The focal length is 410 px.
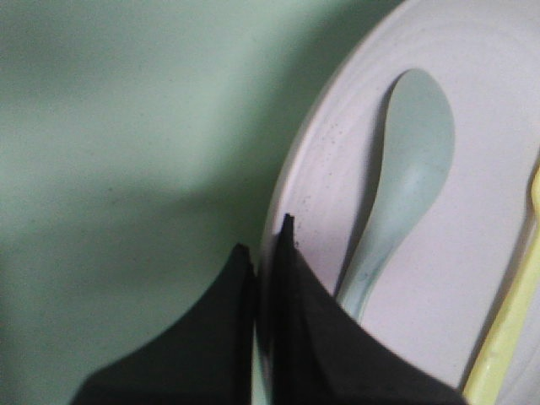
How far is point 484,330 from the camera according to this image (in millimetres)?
219

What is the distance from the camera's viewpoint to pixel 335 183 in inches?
6.32

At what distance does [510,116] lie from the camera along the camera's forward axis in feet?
0.659

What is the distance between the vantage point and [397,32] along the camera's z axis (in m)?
0.151

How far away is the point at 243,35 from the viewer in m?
0.157

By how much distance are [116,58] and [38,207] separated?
5.2 cm

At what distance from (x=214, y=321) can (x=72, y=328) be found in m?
0.069

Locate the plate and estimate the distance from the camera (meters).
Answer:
(472,254), 0.206 meters

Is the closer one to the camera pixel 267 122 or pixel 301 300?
pixel 301 300

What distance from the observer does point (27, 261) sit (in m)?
0.120

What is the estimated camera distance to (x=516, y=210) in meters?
0.218

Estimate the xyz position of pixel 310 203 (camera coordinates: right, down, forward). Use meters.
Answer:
(0.015, 0.007, 0.153)

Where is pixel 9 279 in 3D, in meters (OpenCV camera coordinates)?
(-0.074, 0.027, 0.118)

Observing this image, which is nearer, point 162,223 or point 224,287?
point 224,287

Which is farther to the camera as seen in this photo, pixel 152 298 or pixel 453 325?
pixel 453 325

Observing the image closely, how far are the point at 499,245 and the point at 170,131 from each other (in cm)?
17.6

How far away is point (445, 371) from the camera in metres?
0.207
